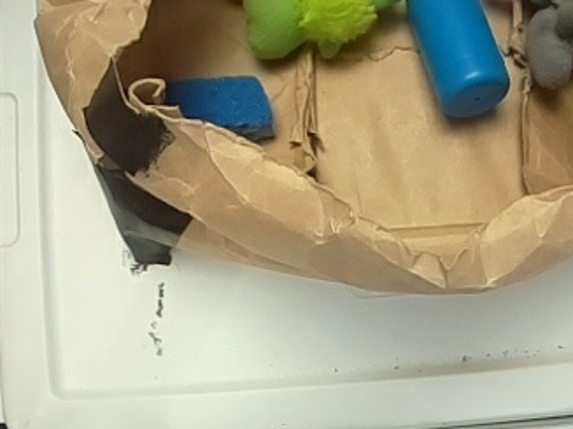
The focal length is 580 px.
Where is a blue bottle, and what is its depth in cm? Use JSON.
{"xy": [451, 13], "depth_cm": 26.2}
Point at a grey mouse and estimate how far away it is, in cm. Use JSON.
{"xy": [572, 13], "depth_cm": 25.0}
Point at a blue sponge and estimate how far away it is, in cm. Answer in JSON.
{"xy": [225, 107], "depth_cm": 27.0}
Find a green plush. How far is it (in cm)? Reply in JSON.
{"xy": [318, 6], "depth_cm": 25.9}
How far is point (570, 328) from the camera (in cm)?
27.8
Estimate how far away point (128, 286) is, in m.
0.293
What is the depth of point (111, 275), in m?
0.294
